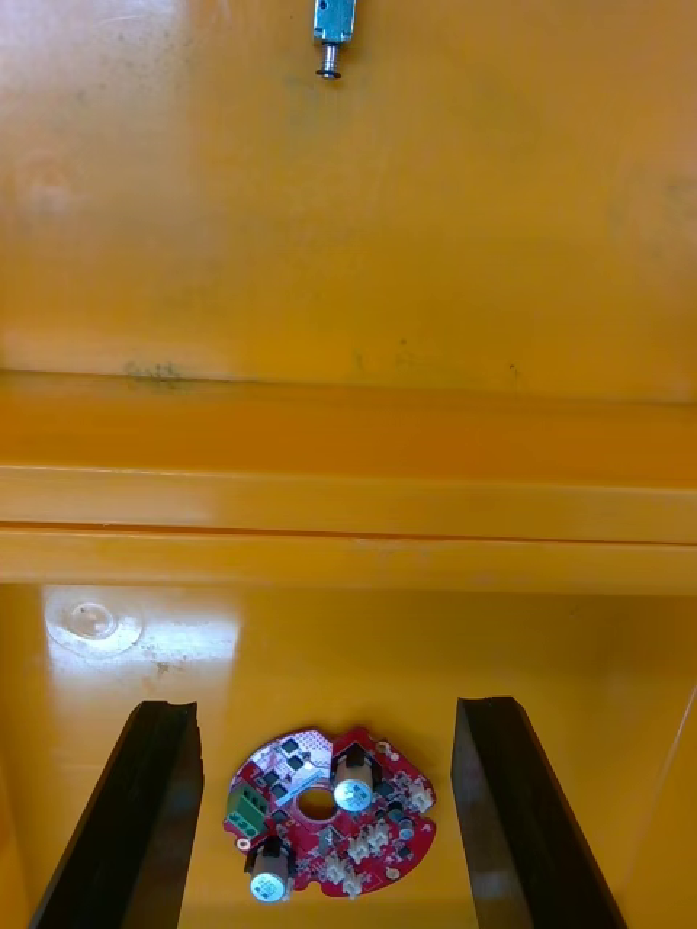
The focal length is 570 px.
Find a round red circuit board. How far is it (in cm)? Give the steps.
Position in the image: (327, 833)
Edges: (223, 819), (432, 808)
Size in the image = √((432 − 223)² + (819 − 808)²) = 209 px
Physical size ≈ 9.0 cm
Distance = focal length × physical size / size in the image = 570 × 9.0 / 209 = 24.5 cm
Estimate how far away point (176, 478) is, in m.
0.131
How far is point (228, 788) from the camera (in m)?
0.251
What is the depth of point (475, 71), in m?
0.160
